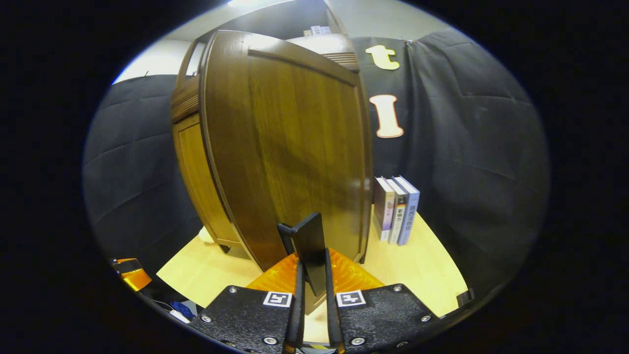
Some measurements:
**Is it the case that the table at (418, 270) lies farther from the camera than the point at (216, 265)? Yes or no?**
no

